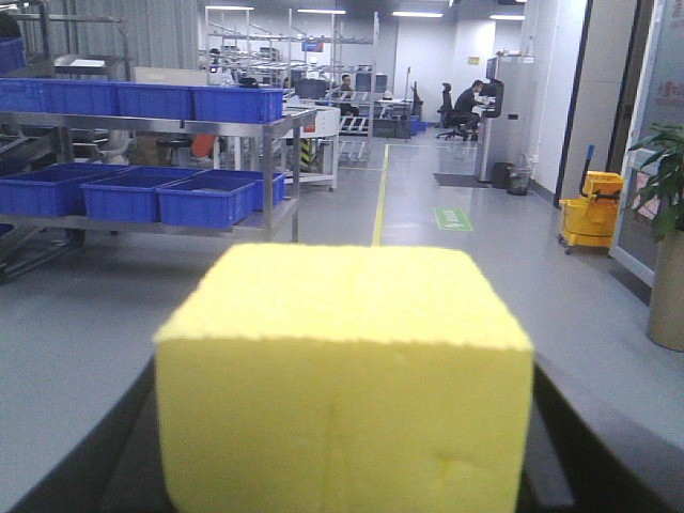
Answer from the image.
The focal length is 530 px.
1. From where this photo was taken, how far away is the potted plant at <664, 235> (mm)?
Roughly 2115 millimetres.
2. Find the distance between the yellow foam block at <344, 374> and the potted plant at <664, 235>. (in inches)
It's about 94.9 inches.
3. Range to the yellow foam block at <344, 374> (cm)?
Looks like 6.8 centimetres.
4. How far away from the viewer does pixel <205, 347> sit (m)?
It's about 0.067 metres away.
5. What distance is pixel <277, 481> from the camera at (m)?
Approximately 0.073 metres.
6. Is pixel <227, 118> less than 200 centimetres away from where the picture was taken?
nope
